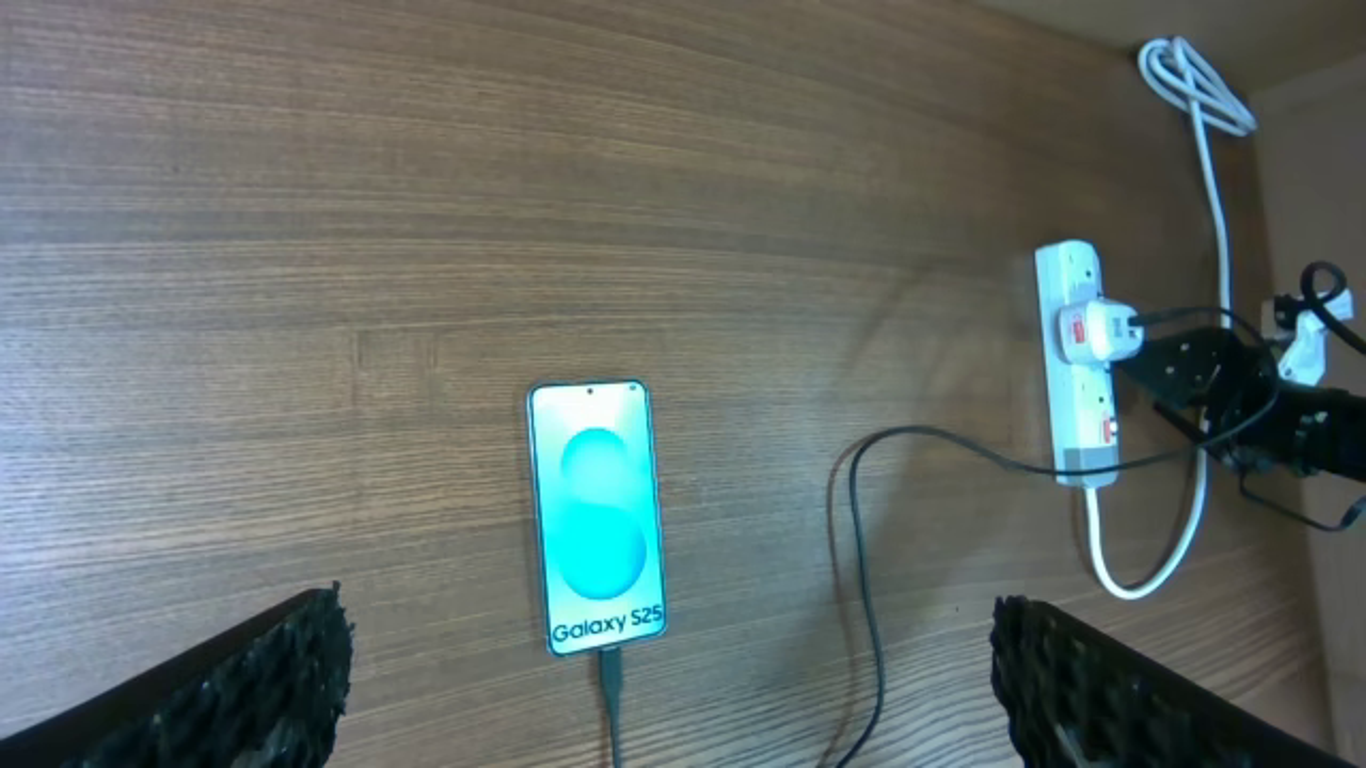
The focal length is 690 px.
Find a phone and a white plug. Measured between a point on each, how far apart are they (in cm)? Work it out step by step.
Phone: pixel (594, 491), depth ≈ 38.3 cm
White plug: pixel (1102, 340), depth ≈ 53.5 cm
Difference in the image plane ≈ 38.7 cm
Depth difference = 53.5 - 38.3 = 15.2 cm
Distance = √(difference in the image plane² + depth difference²) = √(38.7² + 15.2²) = 41.6 cm
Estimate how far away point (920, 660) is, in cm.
49.1
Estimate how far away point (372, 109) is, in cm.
35.8
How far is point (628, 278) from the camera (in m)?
0.42
